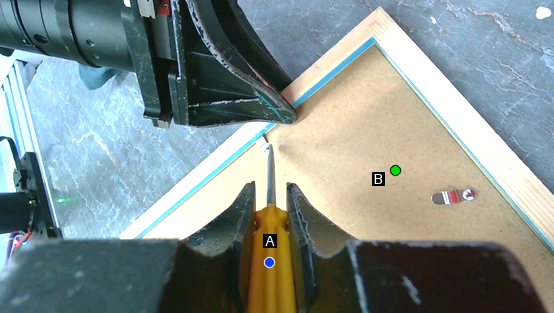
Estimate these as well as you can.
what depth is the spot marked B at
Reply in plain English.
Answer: The camera is 0.184 meters from the spot marked B.
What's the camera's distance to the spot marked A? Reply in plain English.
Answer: Approximately 0.093 meters.
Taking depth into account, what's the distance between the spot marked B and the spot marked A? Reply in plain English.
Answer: Roughly 0.125 meters in a straight line.
